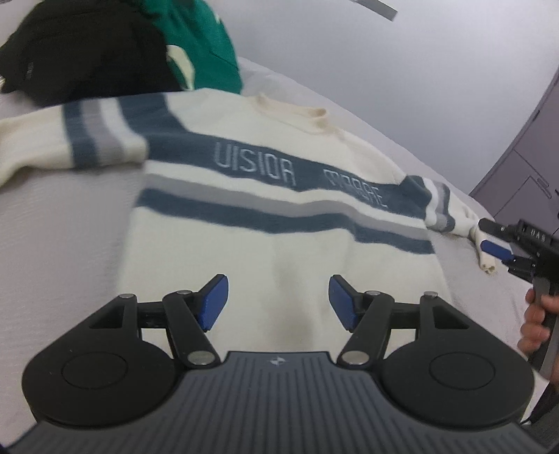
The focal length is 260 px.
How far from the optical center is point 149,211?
0.284 m

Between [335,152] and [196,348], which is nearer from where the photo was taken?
[196,348]

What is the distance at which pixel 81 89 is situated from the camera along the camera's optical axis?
0.977 ft

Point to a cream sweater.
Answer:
[280,224]

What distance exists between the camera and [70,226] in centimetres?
22.4

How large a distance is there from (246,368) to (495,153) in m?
2.062

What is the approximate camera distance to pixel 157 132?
0.342 metres

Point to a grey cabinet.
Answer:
(524,168)

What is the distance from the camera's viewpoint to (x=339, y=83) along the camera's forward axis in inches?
56.39

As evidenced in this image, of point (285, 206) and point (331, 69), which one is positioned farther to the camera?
point (331, 69)

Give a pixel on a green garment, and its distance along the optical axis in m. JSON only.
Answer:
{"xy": [206, 42], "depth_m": 0.458}

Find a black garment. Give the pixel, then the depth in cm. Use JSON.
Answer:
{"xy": [87, 52], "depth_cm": 27.6}

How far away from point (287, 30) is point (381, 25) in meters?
0.575

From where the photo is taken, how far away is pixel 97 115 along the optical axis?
31.4 cm

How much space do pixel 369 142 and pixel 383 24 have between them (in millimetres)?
1048

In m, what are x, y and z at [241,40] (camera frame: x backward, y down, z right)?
(-1.382, -1.170, -0.248)

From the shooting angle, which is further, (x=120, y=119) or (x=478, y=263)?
(x=478, y=263)

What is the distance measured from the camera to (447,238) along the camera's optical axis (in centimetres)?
57.1

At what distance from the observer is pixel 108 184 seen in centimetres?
28.7

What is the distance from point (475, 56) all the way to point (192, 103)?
1.706m

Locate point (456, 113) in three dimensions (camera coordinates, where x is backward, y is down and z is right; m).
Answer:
(-1.308, -0.704, 1.128)
